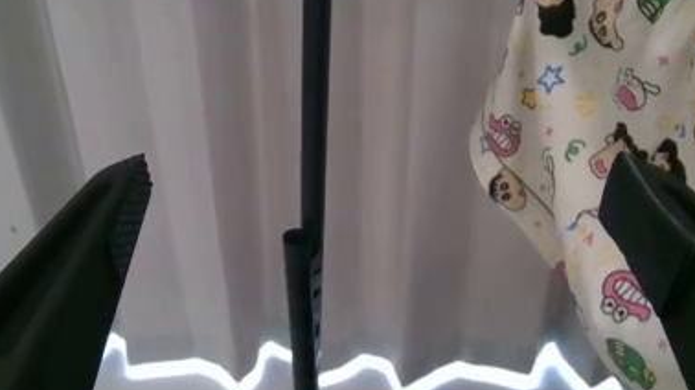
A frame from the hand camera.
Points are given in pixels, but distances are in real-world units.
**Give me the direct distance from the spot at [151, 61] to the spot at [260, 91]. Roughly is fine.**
Approx. 18 centimetres

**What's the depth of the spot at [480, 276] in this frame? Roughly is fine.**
Approx. 123 centimetres

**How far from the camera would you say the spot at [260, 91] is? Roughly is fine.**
Approx. 102 centimetres

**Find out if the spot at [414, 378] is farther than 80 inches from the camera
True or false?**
False

